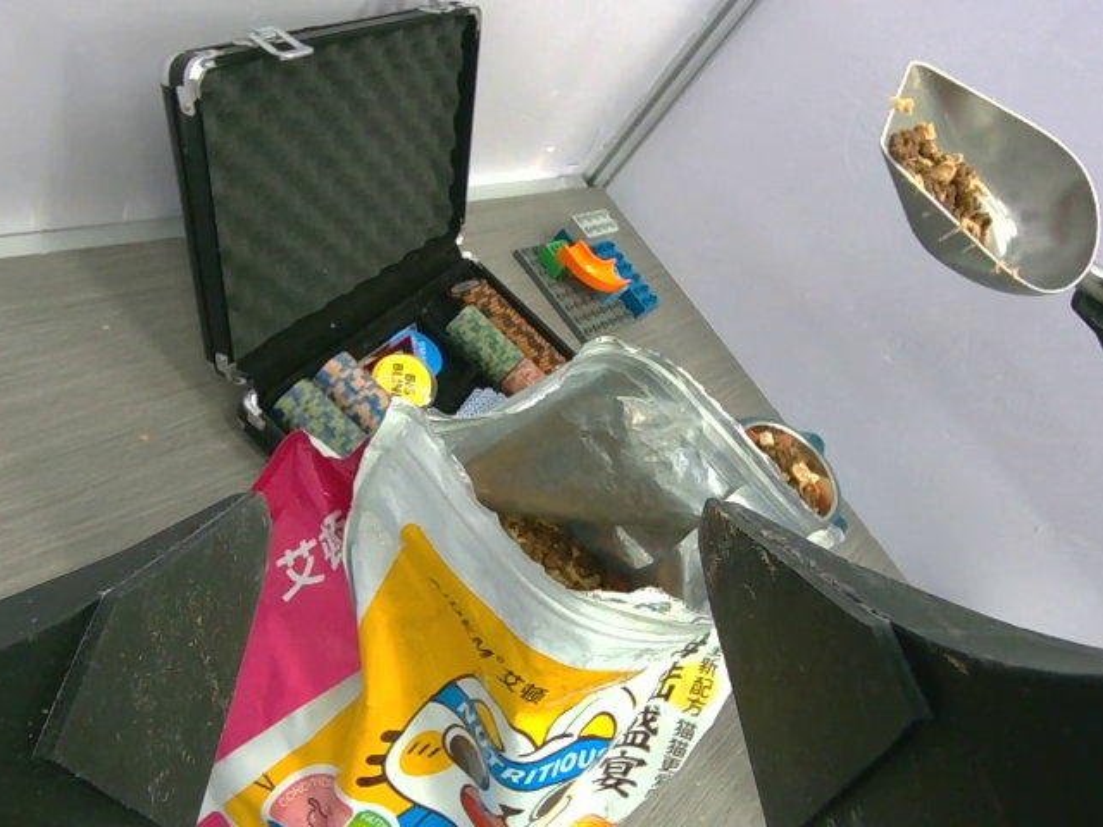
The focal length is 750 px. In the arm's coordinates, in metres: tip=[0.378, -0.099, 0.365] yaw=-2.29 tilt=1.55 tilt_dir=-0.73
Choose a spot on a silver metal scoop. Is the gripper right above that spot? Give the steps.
Silver metal scoop: pixel (1040, 202)
Spot straight below the gripper: (180, 819)
Offset right in the picture ≈ 0.296 m
Offset up in the picture ≈ 0.243 m
Picture right, in the arm's axes = (cos(yaw), sin(yaw)) = (cos(-2.29), sin(-2.29)) = (-0.659, -0.752)
Picture up, in the arm's axes = (-sin(yaw), cos(yaw)) = (0.752, -0.659)
Move = offset right × picture right + offset up × picture up = 0.296 × (-0.659, -0.752) + 0.243 × (0.752, -0.659) = (-0.012, -0.383) m
Target = tip + move = (0.378, -0.099) + (-0.012, -0.383) = (0.366, -0.482) m
Length of the move = √((-0.012)² + (-0.383)²) = 0.383 m
Lined up (within 0.02 m)? 0.383 ≥ 0.02, so no
